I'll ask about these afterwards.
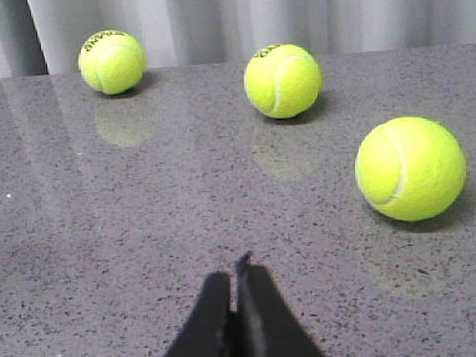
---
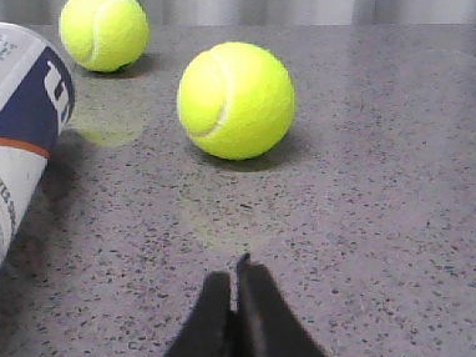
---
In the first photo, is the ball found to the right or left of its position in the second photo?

right

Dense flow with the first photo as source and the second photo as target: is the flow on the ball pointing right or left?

left

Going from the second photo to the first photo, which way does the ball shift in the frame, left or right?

right

